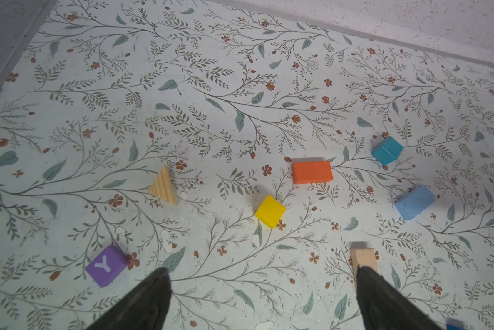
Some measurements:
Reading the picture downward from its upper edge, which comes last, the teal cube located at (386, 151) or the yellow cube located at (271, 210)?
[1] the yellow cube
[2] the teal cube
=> [1] the yellow cube
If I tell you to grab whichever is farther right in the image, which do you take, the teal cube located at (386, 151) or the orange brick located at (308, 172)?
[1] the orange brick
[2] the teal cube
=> [2] the teal cube
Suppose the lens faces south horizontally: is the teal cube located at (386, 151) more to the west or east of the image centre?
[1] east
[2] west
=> [2] west
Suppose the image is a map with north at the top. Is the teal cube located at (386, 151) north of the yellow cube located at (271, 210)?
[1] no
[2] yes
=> [2] yes
